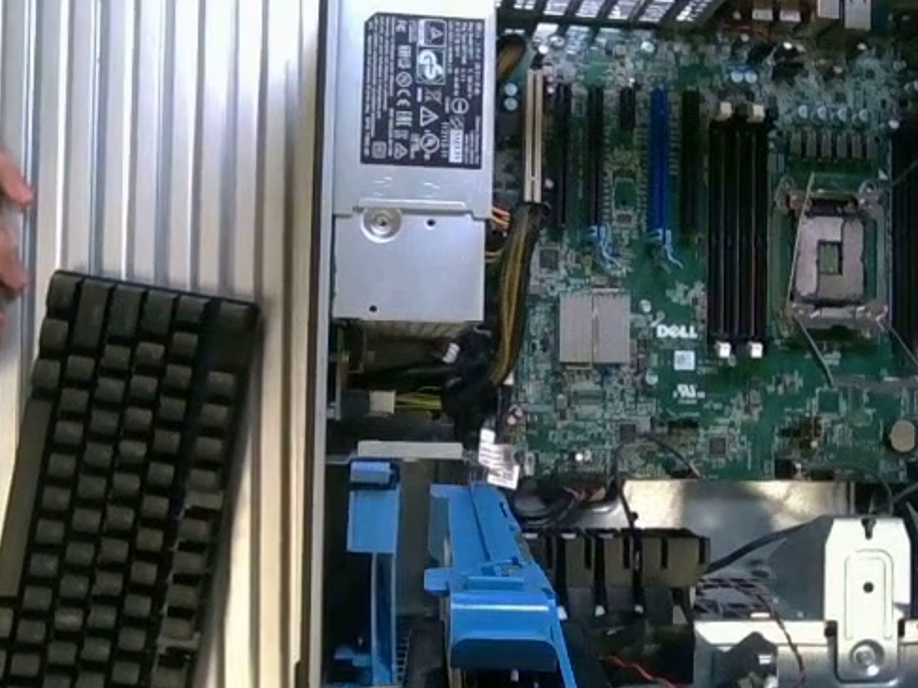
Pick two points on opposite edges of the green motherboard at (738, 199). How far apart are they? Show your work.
True size: about 28.4 cm
Edges: (735, 477), (741, 32)
Size in pixels = sqrt((741 - 735)^2 + (477 - 32)^2) = 445 px
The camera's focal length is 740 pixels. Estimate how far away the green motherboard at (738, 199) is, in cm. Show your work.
Depth = focal length * true size / size in pixels = 740 * 28.4 / 445 = 47.2 cm
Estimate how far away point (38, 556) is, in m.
0.424
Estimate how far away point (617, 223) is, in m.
0.465
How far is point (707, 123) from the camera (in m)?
0.471
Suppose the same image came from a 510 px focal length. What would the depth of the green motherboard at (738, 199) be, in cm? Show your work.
Depth = focal length * true size / size in pixels = 510 * 28.4 / 445 = 32.5 cm
